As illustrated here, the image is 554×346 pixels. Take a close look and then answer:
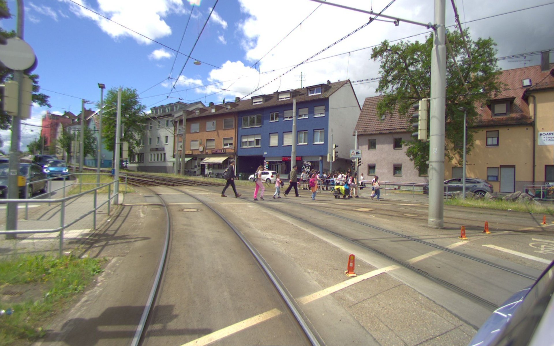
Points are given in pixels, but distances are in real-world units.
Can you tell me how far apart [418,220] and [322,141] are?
1007 inches

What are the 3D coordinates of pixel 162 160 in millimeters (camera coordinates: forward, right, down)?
(52514, -20307, -1678)

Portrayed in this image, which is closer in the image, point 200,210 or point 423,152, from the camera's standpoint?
point 200,210

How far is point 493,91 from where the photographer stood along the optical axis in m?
23.0

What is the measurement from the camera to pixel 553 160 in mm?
22139

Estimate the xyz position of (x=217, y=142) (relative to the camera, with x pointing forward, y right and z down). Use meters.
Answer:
(44.22, -8.65, -4.13)

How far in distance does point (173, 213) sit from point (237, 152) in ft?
110

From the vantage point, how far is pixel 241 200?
39.9 ft

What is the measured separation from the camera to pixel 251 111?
4030 centimetres

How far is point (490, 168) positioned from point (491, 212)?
1640 centimetres

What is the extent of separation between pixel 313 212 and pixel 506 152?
75.9 ft

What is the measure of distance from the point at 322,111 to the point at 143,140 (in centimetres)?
3819

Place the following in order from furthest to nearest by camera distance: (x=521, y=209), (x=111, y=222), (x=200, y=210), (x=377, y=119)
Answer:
(x=377, y=119) > (x=521, y=209) > (x=200, y=210) > (x=111, y=222)

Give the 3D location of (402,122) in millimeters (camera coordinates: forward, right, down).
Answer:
(28934, 13001, -4550)

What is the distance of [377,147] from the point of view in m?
30.0

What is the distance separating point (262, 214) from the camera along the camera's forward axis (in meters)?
8.60

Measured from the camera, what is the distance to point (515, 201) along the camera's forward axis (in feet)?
45.9

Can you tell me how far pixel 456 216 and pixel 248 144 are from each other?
32.8 meters

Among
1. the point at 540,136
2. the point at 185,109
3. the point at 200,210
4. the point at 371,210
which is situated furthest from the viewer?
the point at 185,109

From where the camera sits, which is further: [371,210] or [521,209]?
[521,209]

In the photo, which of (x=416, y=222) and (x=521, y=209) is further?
(x=521, y=209)

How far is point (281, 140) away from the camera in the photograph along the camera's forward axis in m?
37.0

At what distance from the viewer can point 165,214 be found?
8.42m
